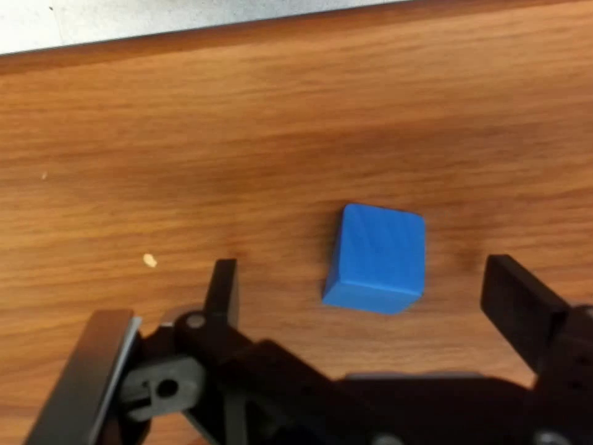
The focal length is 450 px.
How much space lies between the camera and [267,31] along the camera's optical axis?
0.496 ft

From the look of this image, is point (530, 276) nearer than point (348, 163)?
Yes

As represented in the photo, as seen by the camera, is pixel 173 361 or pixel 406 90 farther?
pixel 406 90

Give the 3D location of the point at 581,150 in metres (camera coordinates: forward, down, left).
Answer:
(0.159, -0.025, -0.098)

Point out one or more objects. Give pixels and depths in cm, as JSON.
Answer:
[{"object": "blue block", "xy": [382, 255], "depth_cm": 15.6}]

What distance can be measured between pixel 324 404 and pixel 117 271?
12.1cm

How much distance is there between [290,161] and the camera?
162mm

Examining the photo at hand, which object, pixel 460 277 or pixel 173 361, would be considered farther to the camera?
pixel 460 277

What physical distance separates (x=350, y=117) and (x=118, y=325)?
9.9 cm

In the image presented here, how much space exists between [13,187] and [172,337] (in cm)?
9.9

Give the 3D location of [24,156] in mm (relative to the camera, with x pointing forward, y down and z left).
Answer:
(161, -24, 98)

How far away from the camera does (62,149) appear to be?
16.1 centimetres

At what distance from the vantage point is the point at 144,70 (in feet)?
0.503

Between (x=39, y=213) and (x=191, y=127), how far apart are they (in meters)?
0.067

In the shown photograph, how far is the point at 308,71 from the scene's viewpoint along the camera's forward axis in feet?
0.502

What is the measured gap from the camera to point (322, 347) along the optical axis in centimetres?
18.0

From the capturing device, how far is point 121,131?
15.9 cm

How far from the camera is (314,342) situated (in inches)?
7.08
